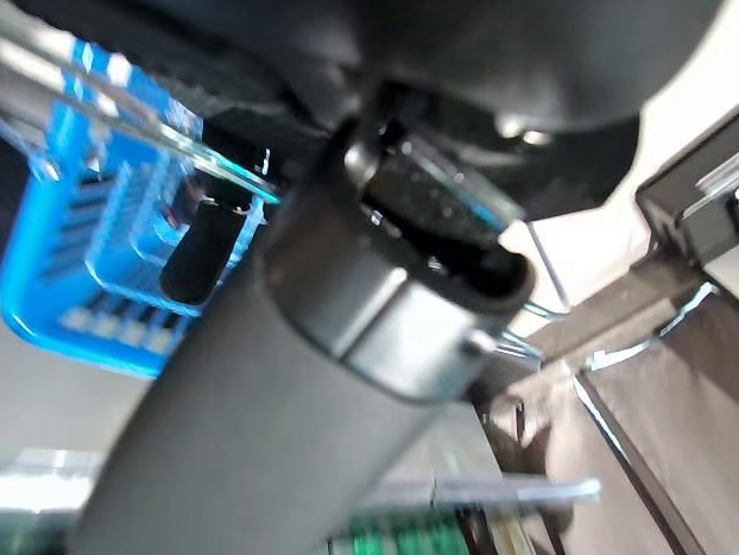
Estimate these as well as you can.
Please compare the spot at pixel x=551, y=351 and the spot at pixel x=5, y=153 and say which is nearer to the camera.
spot at pixel x=5, y=153
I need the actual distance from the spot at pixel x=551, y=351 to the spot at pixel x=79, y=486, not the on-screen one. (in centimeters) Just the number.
123.7
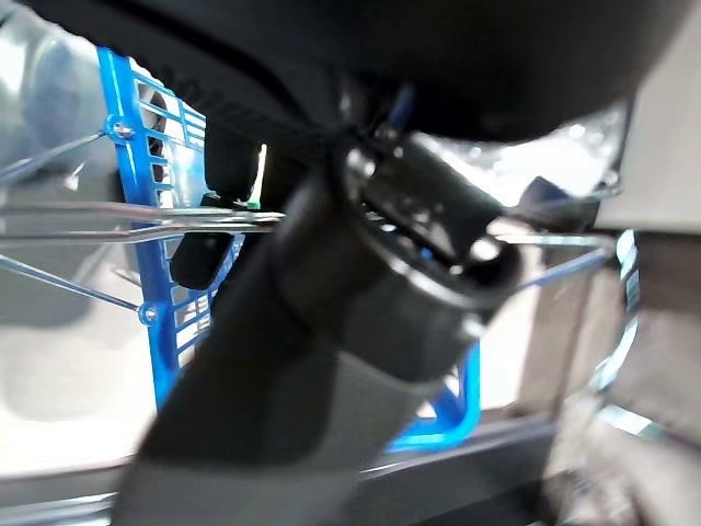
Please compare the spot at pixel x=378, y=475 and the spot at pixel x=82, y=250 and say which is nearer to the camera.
spot at pixel x=82, y=250
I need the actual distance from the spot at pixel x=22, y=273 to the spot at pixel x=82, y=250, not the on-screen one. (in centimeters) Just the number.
7.1
